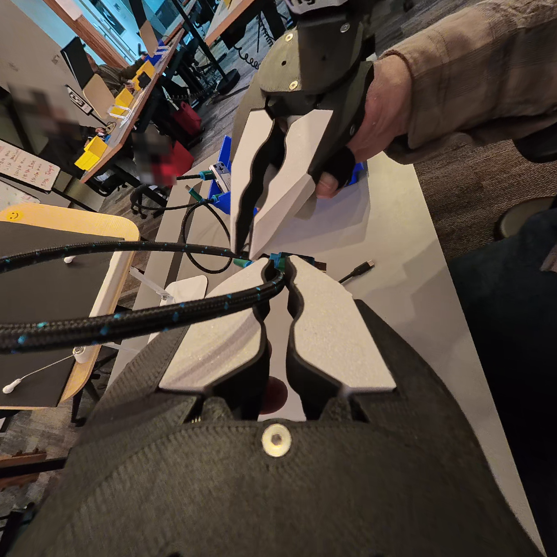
[INFO] pixel (18,462) range from camera (inches): 69.7
[INFO] proximity winner pixel (176,357) vs pixel (504,482): pixel (176,357)
[INFO] pixel (280,68) depth from viewpoint (inches): 6.2
[INFO] line length pixel (424,63) to pixel (280,68) (inches): 4.4
[INFO] farthest of pixel (424,63) and pixel (516,220): pixel (516,220)
